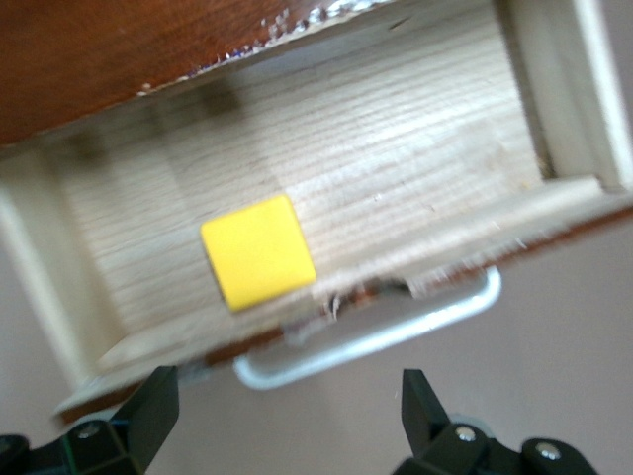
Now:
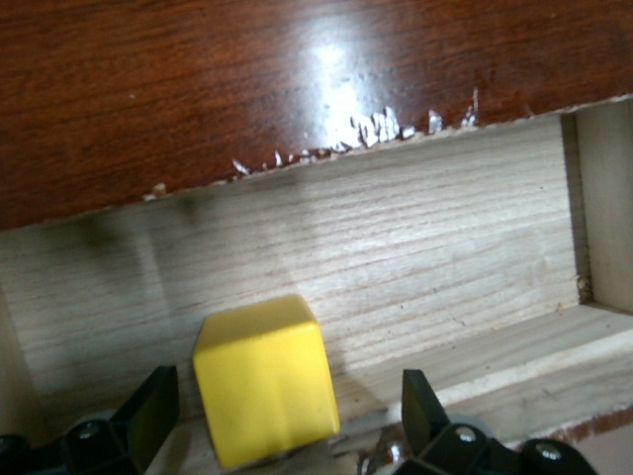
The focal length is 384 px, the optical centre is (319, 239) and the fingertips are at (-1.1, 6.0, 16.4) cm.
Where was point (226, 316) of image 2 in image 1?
[231, 215]
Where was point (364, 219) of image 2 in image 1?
[332, 129]
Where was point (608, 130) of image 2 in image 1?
[536, 15]
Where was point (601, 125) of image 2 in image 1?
[530, 11]
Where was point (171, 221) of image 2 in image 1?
[183, 150]
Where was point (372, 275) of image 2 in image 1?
[346, 175]
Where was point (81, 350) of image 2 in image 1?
[133, 254]
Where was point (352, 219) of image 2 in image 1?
[322, 131]
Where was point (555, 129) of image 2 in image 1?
[492, 26]
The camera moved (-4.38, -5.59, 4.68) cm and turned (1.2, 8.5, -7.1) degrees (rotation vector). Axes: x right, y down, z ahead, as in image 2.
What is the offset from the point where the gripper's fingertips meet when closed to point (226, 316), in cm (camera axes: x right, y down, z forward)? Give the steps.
Match in image 1: (231, 215)
Lens distortion: small
Without the rotation = (231, 215) rotated by (-1.2, -8.5, 7.1) degrees = (172, 207)
Parallax in y = 207 - 316 = -109 px
Pixels from centre = 207 - 239 = -32 px
Depth = (focal length * move down - pixels from centre * move ahead) / parallax = (384 * (-5.59) - (-32) * 4.68) / (-109) = (-2146.56 - (-149.76)) / (-109) = -1996.8 / (-109) = 18.3 cm
Right of the camera = (x - centre x) * depth / focal length = (226 - 319) * 18.3 / 384 = -4.4 cm
Down from the camera = (y - centre y) * depth / focal length = (316 - 239) * 18.3 / 384 = 3.7 cm
From the fingertips = (right, down, depth) - fingertips = (-4.4, 3.7, 18.3) - (-1.1, 6.0, 16.4) = (-3.3, -2.3, 1.9) cm
Would the fingertips close on that exact spot? no
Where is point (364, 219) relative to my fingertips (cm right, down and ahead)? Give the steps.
Match in image 1: (332, 129)
Lens distortion: small
Without the rotation = (332, 129) rotated by (-1.2, -8.5, 7.1) degrees = (288, 136)
Parallax in y = 136 - 219 = -83 px
Pixels from centre = 136 - 239 = -103 px
Depth = (focal length * move down - pixels from centre * move ahead) / parallax = (384 * (-5.59) - (-103) * 4.68) / (-83) = (-2146.56 - (-482.04)) / (-83) = -1664.52 / (-83) = 20.1 cm
Right of the camera = (x - centre x) * depth / focal length = (364 - 319) * 20.1 / 384 = 2.4 cm
Down from the camera = (y - centre y) * depth / focal length = (219 - 239) * 20.1 / 384 = -1.0 cm
From the fingertips = (right, down, depth) - fingertips = (2.4, -1.0, 20.1) - (-1.1, 6.0, 16.4) = (3.5, -7.0, 3.7) cm
Would the fingertips close on that exact spot? no
